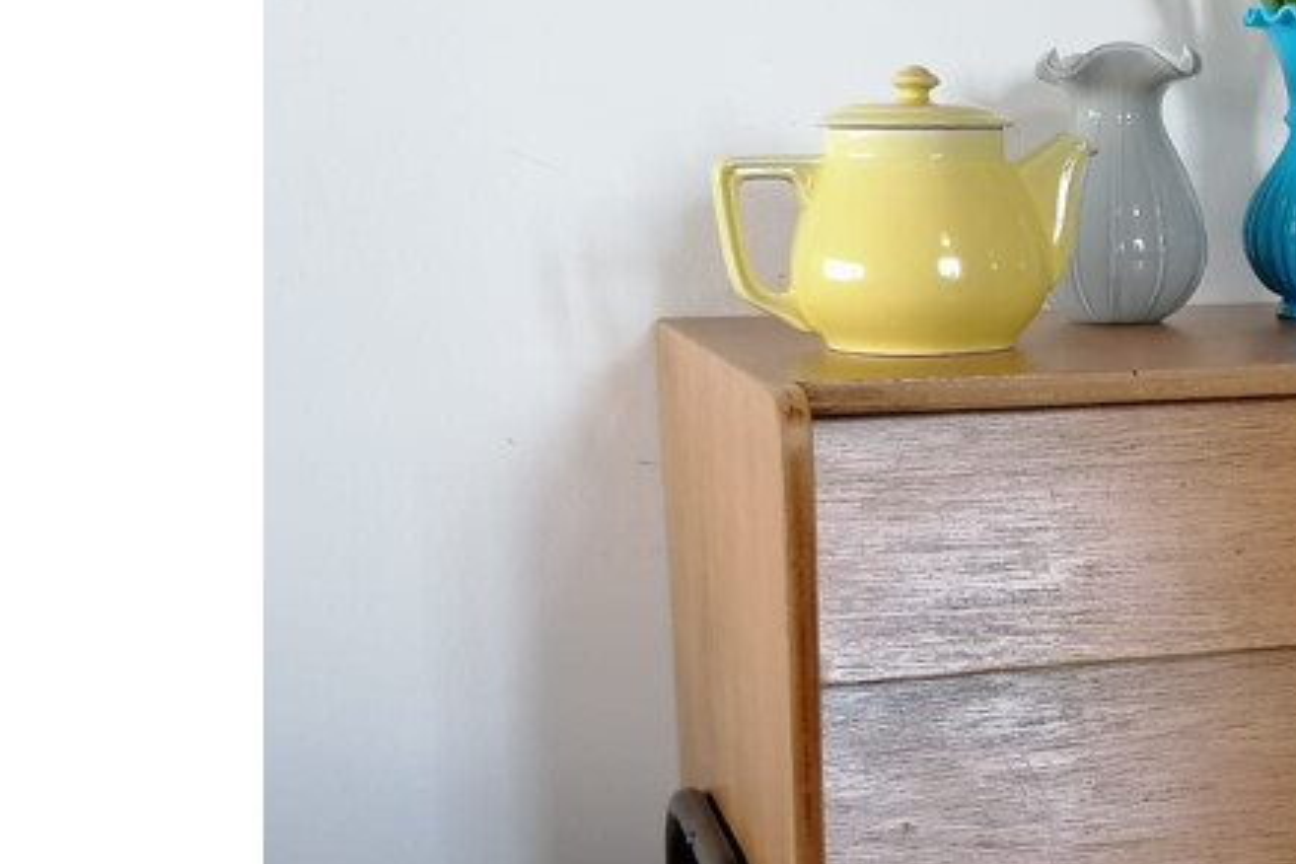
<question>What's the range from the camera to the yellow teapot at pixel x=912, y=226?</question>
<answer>Its depth is about 204.4 centimeters.</answer>
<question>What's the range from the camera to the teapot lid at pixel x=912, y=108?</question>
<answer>Its depth is about 207.5 centimeters.</answer>
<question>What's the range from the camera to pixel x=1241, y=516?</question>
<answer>Its depth is about 205.6 centimeters.</answer>
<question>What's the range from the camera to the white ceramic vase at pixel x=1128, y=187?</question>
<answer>Its depth is about 226.9 centimeters.</answer>
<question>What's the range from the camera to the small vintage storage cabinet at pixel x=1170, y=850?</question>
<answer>Its depth is about 207.6 centimeters.</answer>
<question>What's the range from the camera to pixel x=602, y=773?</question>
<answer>Its depth is about 242.4 centimeters.</answer>
